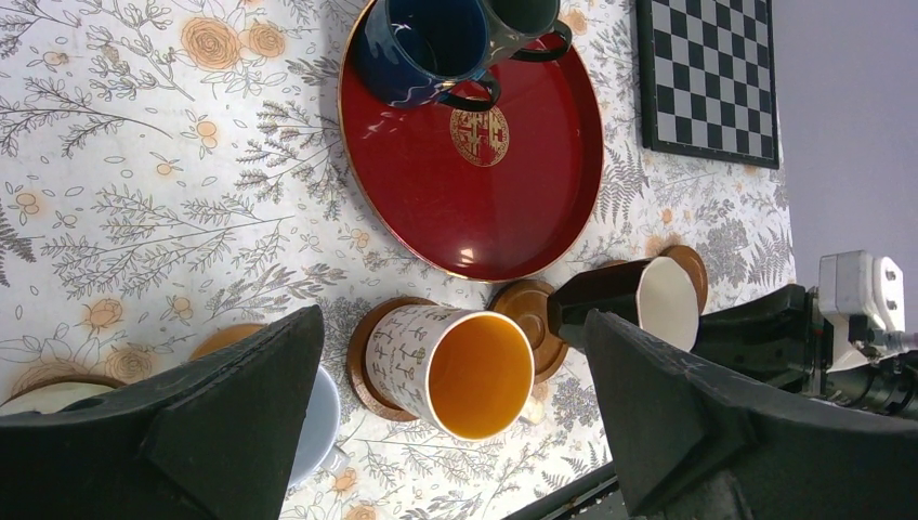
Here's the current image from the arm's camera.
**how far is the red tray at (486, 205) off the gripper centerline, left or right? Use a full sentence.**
With respect to the gripper tips, the lateral displacement of the red tray at (486, 205) is 2.7 cm right.

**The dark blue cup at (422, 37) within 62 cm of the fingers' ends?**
yes

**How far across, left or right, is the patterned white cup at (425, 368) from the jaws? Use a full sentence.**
Taken left-right from the claw, the patterned white cup at (425, 368) is located 2.0 cm left.

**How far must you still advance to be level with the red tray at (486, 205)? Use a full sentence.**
The red tray at (486, 205) lies ahead of the gripper tips, along the gripper axis, by 26.4 cm.

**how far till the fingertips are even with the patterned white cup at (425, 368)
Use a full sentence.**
Moving straight along its axis, the tool tip reaches the level of the patterned white cup at (425, 368) after 5.6 cm.

